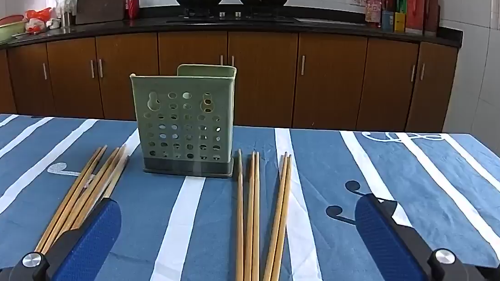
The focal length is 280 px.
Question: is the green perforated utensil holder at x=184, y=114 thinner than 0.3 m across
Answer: Yes

